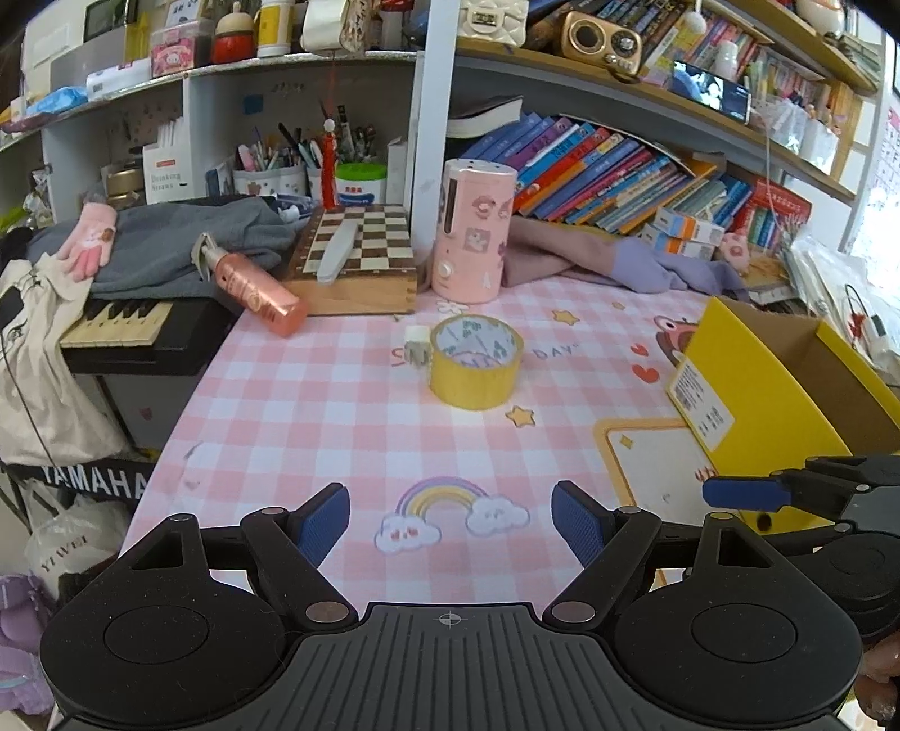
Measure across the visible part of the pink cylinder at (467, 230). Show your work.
Physical span ~ 7.9 cm
Opposite edges: (436, 226), (507, 237)
Span in the image = sqrt((507 - 436)**2 + (237 - 226)**2) = 72 px
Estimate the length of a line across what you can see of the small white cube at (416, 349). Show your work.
Physical span ~ 3.8 cm
Opposite edges: (416, 366), (417, 325)
Span in the image = sqrt((417 - 416)**2 + (366 - 325)**2) = 41 px
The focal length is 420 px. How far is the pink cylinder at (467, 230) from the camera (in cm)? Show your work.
Depth = focal length * physical span / span in the image = 420 * 7.9 / 72 = 46.1 cm
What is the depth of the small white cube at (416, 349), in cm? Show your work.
Depth = focal length * physical span / span in the image = 420 * 3.8 / 41 = 38.9 cm
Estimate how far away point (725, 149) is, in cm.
67.7
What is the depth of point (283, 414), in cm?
31.6
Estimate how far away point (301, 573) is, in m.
0.069
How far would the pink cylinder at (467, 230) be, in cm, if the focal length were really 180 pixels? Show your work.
Depth = focal length * physical span / span in the image = 180 * 7.9 / 72 = 19.8 cm
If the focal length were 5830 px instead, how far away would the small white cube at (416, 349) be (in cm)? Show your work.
Depth = focal length * physical span / span in the image = 5830 * 3.8 / 41 = 540.3 cm
